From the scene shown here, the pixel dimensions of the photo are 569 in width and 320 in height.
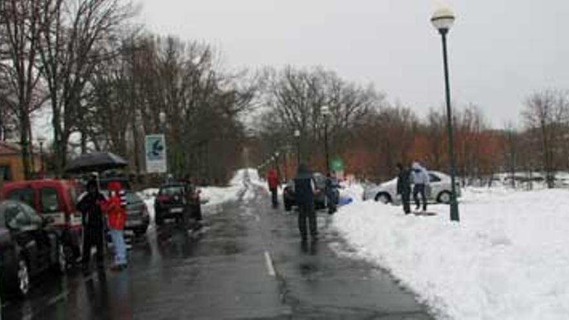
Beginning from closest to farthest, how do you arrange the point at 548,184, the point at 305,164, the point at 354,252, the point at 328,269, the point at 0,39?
the point at 328,269, the point at 354,252, the point at 305,164, the point at 0,39, the point at 548,184

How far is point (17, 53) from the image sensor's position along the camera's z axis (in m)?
34.3

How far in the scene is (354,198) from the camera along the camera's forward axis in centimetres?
4397

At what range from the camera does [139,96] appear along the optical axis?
64.2 metres

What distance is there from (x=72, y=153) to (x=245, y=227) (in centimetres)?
3951

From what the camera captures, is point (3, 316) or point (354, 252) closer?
point (3, 316)

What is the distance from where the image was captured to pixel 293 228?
26969 millimetres

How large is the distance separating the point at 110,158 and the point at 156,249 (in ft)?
19.5

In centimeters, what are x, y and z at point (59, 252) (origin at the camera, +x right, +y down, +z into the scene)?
(-410, 168, 1684)

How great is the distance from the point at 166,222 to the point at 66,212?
661 inches

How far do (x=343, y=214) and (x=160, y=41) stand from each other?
44.2 m

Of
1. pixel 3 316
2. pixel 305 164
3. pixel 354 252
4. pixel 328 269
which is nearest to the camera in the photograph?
pixel 3 316

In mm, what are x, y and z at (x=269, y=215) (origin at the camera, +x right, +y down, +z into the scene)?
(-603, 2207, 36750)

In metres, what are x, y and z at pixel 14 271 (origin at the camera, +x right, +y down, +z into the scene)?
(-3.82, 1.58, 13.12)

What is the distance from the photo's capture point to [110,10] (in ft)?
132

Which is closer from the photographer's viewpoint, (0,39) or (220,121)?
(0,39)

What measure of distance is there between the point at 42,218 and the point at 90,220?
2.73 meters

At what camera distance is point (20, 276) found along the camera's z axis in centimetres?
1343

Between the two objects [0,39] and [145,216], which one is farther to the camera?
[0,39]

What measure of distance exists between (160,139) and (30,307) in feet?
111

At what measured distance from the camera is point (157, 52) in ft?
228

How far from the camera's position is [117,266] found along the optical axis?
1734 cm

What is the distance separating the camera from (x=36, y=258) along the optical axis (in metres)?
14.9
